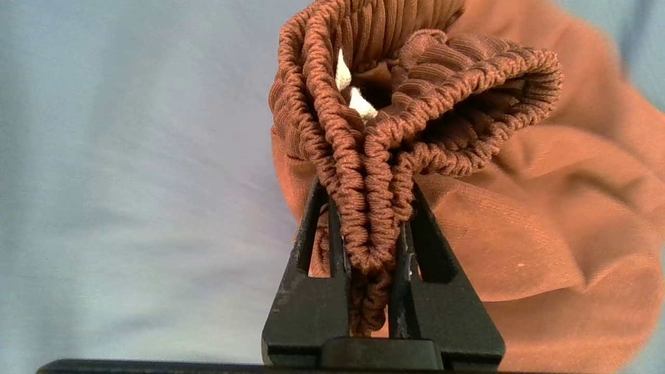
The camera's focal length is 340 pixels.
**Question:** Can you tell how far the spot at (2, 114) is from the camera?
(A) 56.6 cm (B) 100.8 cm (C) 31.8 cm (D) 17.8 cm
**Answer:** (D)

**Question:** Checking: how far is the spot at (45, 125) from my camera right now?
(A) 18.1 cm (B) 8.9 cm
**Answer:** (A)

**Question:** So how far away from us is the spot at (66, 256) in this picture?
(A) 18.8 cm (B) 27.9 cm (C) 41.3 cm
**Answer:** (A)

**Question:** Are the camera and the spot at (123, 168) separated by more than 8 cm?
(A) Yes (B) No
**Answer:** (A)

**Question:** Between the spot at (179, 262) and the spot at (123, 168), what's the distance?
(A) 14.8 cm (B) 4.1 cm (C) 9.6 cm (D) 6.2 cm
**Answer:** (D)

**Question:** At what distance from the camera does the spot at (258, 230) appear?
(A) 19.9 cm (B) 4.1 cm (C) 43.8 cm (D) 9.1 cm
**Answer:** (A)

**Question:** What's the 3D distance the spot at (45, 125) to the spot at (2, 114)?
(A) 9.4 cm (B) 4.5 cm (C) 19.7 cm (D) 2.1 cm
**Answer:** (D)

